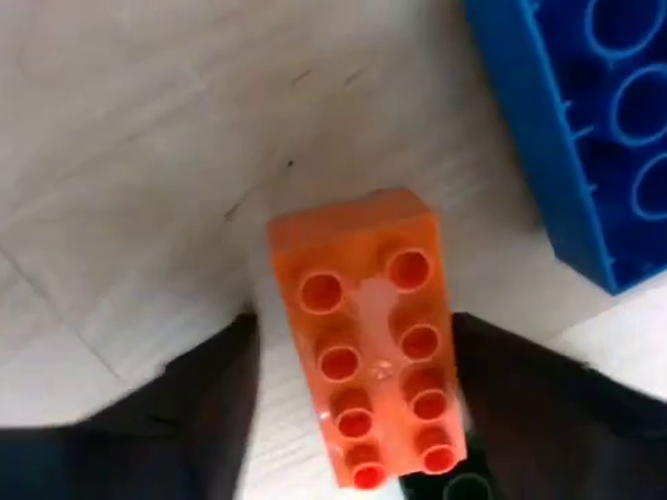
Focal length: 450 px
Q1. Sliding a ruler held flat across the picture from its top edge downward, which of the blue block seen at (620, 181) or the orange block seen at (357, 259) does the ruler reach first?
a: the blue block b: the orange block
A1. a

Q2. If the aim is to nudge the orange block seen at (357, 259) so it ends up further from the blue block seen at (620, 181), should the gripper contact the orange block seen at (357, 259) on its left or right side from the camera's perspective?
a: right b: left
A2. a

Q3. If air were blown at the blue block seen at (620, 181) from the outside inward toward the photo's middle, which way would the blue block seen at (620, 181) be pushed, right or left?
a: left b: right
A3. a

